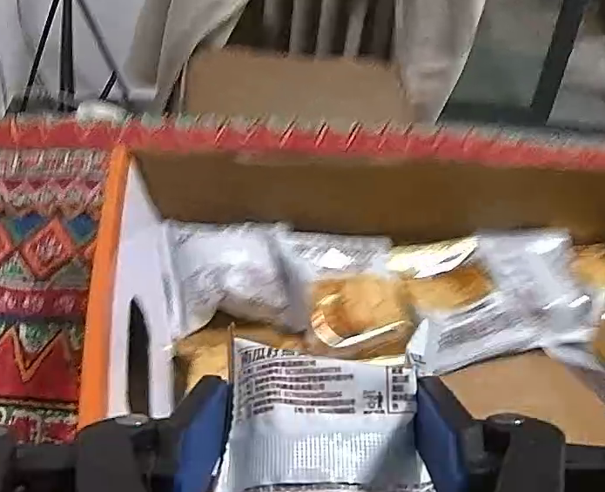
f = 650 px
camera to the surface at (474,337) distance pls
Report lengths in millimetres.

about 311 mm

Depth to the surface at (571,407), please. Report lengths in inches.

about 11.7 in

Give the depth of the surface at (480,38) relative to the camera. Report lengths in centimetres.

about 204.8 cm

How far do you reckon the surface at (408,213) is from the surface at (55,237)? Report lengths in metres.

about 0.198 m

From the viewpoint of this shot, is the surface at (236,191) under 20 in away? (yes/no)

yes

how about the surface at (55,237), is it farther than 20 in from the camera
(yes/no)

no

